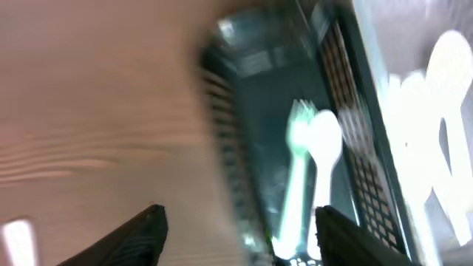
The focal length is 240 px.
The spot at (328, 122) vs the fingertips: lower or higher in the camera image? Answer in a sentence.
In the camera image, the spot at (328, 122) appears higher than the fingertips.
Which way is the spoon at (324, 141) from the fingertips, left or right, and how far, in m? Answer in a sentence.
The side offset from the fingertips to the spoon at (324, 141) works out to 0.092 metres to the right.
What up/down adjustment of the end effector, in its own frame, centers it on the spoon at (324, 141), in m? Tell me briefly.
It's 0.048 metres down in the gripper's frame.
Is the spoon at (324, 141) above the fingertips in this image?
Yes.
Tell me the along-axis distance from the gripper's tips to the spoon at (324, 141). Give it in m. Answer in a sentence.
The spoon at (324, 141) lies ahead of the gripper tips, along the gripper axis, by 0.156 metres.
